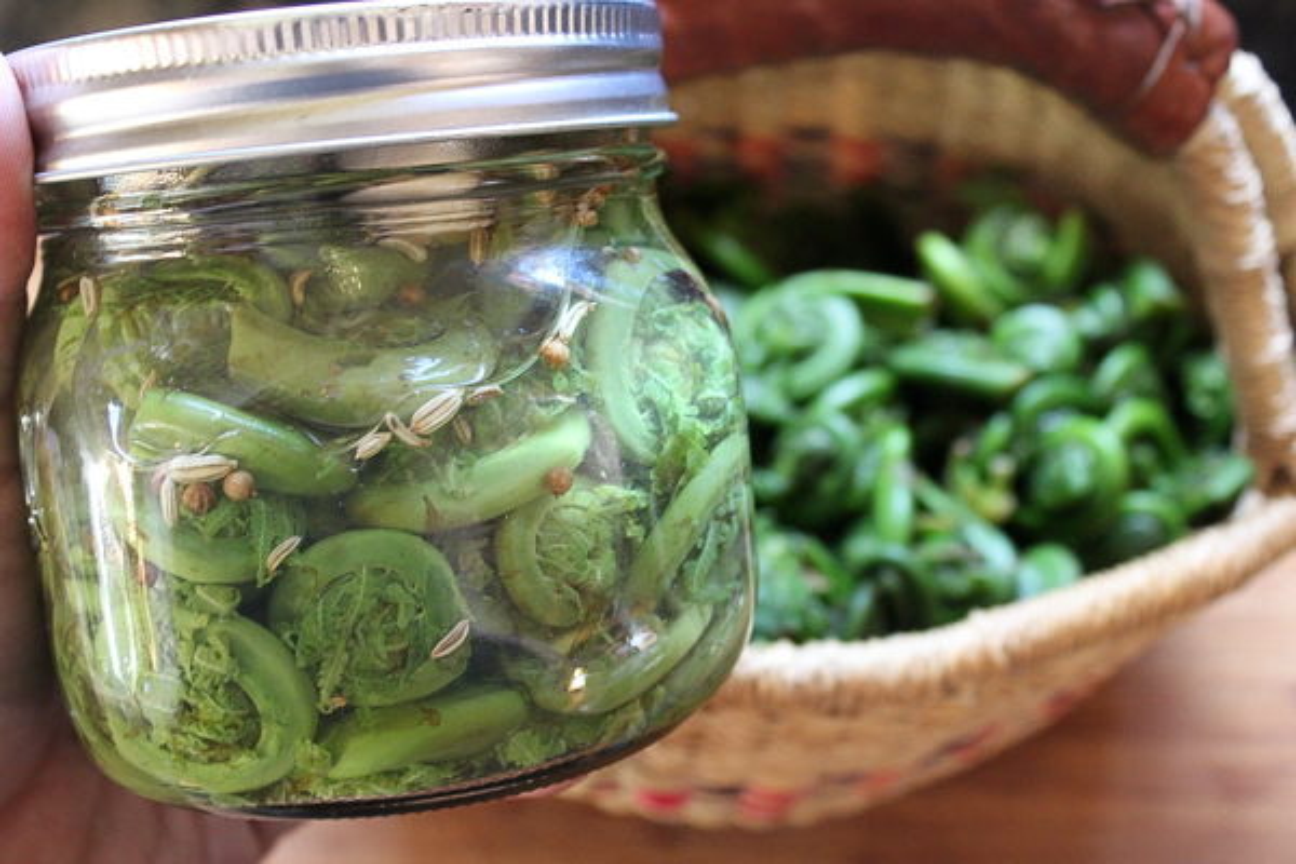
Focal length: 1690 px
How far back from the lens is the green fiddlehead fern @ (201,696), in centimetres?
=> Approximately 19.1 centimetres.
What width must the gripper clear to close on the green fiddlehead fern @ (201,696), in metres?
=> Just about 0.026 metres.
